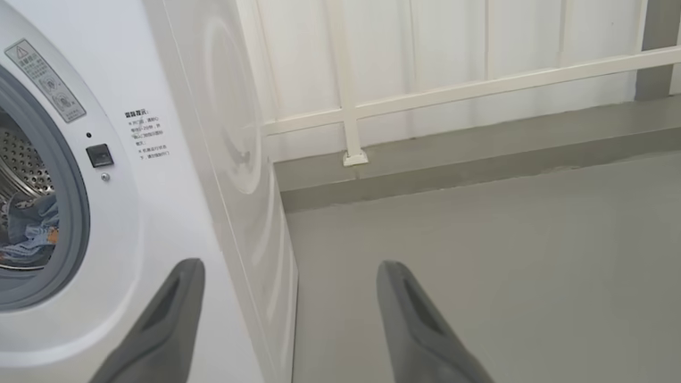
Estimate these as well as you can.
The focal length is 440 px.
What is the direct line distance between the surface at <277, 145> and the surface at <354, 355>? Answer in millimetres. Reply in plain English. Answer: 870 mm or so.
What's the distance between the surface at <504, 12> and the surface at <282, 361>? Answer in millimetres. Reply in plain English. Answer: About 1159 mm apart.
What distance separates the surface at <504, 12> from the camera? Answer in millimetres. Reply in plain English. Answer: Approximately 1342 mm.
quick q: the surface at <354, 355> under 1000 mm from the cam? Answer yes or no. Answer: Yes
If I'm looking through this camera, how far away is the surface at <282, 361>? Answer in millimetres. Reply in plain English. Answer: The camera is 649 mm from the surface at <282, 361>.
Please determine how far apart the surface at <24, 200> and the surface at <88, 359> are. Answer in millimetres. Reply in plain English. Answer: My estimate is 257 mm.
